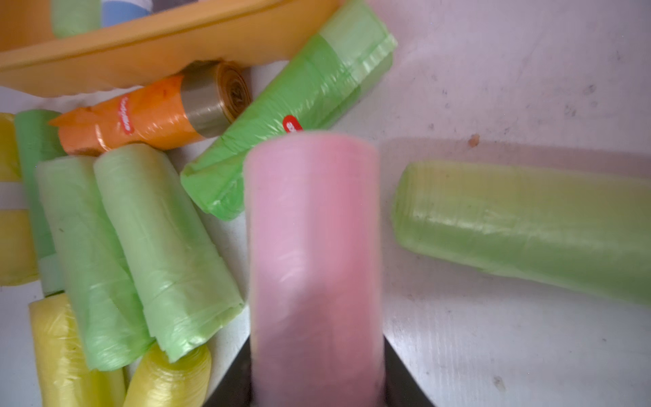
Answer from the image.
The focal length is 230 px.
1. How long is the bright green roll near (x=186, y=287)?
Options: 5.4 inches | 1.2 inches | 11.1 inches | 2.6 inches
5.4 inches
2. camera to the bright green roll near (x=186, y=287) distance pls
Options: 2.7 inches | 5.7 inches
5.7 inches
